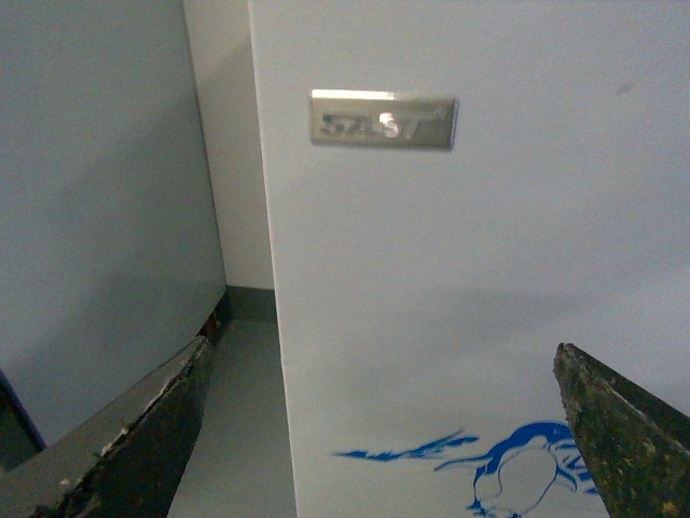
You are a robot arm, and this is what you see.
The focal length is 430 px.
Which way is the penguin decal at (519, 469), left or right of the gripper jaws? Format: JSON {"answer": "right"}
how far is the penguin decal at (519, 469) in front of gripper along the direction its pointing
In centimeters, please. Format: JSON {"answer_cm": 12.8}
